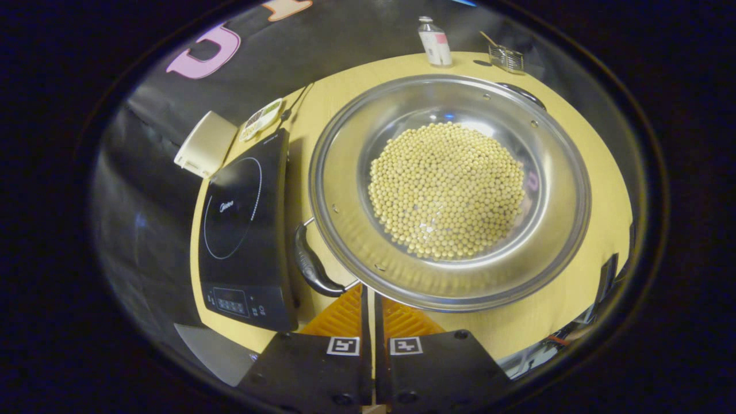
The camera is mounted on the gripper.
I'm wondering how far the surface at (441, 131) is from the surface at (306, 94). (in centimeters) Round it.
44 centimeters
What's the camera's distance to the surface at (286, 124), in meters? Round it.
0.37 meters
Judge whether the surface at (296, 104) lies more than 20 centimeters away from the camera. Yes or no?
yes
